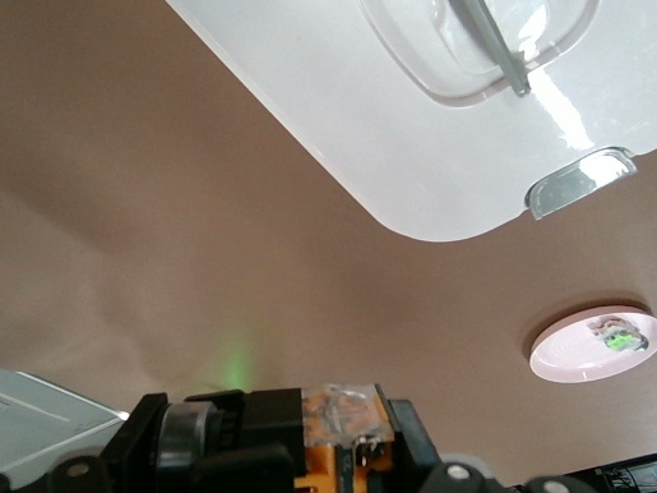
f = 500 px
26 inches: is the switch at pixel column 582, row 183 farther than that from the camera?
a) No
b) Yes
a)
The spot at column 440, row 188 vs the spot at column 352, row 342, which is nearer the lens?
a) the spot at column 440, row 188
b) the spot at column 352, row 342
a)
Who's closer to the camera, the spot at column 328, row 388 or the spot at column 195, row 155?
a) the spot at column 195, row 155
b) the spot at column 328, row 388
b)
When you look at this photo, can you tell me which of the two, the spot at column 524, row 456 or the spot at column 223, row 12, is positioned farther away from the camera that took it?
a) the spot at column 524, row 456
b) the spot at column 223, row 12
a)
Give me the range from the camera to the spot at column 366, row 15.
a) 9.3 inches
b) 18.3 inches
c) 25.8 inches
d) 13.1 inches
a)
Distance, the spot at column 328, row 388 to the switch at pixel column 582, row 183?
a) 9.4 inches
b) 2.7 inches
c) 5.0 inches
a)
